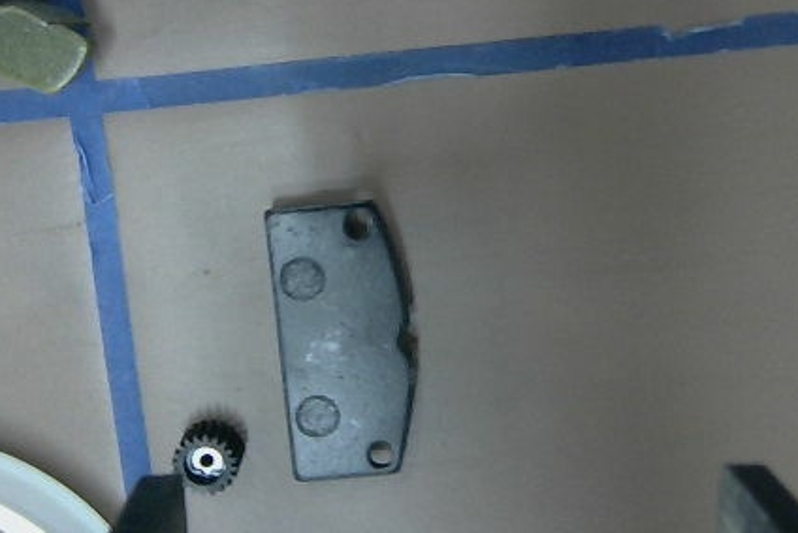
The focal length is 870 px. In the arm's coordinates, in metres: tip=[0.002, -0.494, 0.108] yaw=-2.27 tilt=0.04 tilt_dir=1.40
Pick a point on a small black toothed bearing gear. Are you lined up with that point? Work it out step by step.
Small black toothed bearing gear: at (207, 458)
Going straight down, the gripper lands at: (431, 307)
Gap right in the picture: about -0.073 m
Gap up in the picture: about -0.048 m
Picture right, in the arm's axes = (cos(yaw), sin(yaw)) = (cos(-2.27), sin(-2.27)) = (-0.644, -0.765)
Picture up, in the arm's axes = (-sin(yaw), cos(yaw)) = (0.765, -0.644)
Move = gap right * picture right + gap up * picture up = -0.073 * (-0.644, -0.765) + (-0.048) * (0.765, -0.644) = (0.010, 0.087) m
Goal = tip + move = (0.002, -0.494) + (0.010, 0.087) = (0.012, -0.407) m
Length of the move = sqrt(0.010^2 + 0.087^2) = 0.088 m
Lined up (within 0.02 m)? 0.088 >= 0.02, so no
